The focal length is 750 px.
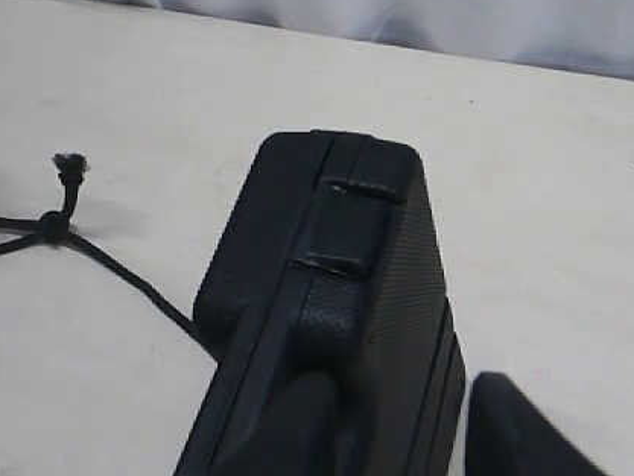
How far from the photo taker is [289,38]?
61.8 centimetres

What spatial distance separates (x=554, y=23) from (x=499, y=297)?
204mm

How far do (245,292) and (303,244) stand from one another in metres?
0.02

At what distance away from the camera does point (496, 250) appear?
0.47 metres

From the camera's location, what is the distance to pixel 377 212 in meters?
0.23

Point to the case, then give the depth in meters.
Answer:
(338,253), 0.224 meters

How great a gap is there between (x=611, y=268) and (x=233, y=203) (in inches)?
10.16

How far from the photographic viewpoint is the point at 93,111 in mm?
618

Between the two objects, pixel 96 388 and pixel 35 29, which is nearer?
pixel 96 388

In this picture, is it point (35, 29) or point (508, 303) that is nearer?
point (508, 303)

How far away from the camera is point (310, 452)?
0.09 meters

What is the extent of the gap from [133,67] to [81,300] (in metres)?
0.22

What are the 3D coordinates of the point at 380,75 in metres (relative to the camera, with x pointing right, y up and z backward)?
(0.049, 0.124, -0.573)

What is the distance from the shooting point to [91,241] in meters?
0.54

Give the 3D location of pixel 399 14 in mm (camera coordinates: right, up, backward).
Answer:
(63, 170, -572)

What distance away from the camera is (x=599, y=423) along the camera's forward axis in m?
0.39

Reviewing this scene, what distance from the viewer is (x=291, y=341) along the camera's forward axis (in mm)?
214

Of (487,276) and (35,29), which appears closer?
(487,276)
